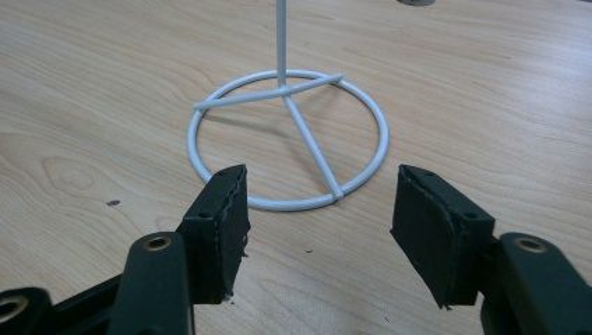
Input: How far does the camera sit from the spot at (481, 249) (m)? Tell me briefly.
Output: Estimated at 0.070 m.
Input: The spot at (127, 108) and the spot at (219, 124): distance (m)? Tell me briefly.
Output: Roughly 0.075 m in a straight line.
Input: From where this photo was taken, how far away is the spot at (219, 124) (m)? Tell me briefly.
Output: Estimated at 0.212 m.
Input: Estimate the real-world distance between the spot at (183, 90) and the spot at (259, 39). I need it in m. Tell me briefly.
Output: Estimated: 0.098 m.
